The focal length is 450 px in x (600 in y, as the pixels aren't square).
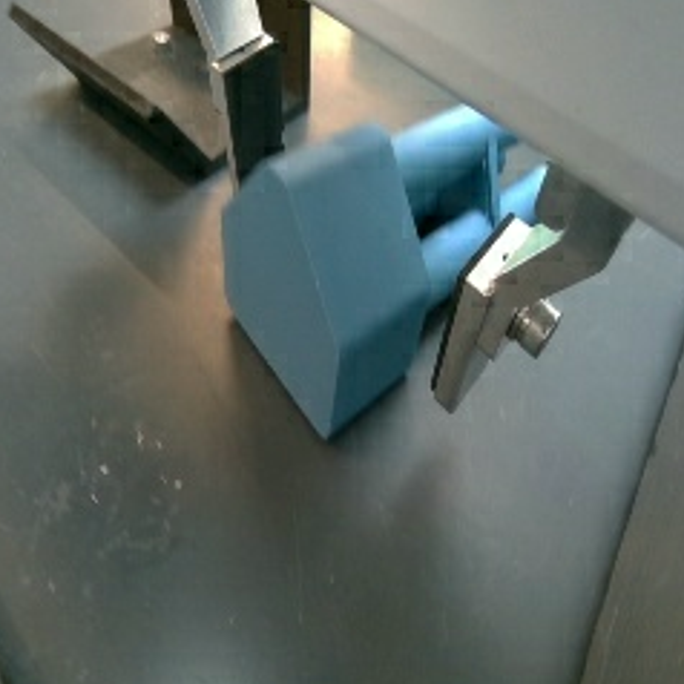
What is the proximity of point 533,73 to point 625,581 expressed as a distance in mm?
106

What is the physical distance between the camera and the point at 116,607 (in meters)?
0.117

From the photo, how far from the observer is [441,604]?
125 mm

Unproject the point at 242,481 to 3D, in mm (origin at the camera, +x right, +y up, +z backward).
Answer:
(-31, -33, -140)

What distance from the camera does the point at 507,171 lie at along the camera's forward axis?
0.249m

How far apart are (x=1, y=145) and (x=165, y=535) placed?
200mm

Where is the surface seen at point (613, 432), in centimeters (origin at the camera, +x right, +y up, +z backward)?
(9.7, -2.4, -16.2)

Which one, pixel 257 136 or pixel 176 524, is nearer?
pixel 176 524

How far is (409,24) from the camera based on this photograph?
7.7 cm

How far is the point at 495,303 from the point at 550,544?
64 millimetres

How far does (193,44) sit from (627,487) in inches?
11.72

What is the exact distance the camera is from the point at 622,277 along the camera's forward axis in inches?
8.21

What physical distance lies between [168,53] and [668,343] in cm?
29.5

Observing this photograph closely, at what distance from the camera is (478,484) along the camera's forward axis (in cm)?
14.7

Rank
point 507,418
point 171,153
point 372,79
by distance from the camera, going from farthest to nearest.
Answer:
point 372,79, point 171,153, point 507,418

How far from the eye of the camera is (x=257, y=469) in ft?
0.468

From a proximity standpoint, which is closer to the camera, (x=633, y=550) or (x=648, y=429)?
(x=633, y=550)

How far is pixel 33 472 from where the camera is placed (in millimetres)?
135

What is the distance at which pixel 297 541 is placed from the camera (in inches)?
5.17

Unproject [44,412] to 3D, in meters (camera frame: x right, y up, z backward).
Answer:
(-0.101, -0.018, -0.147)

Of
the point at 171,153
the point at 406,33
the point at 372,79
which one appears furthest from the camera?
the point at 372,79

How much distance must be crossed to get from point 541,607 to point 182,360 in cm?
13.1

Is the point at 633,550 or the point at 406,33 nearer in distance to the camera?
the point at 406,33
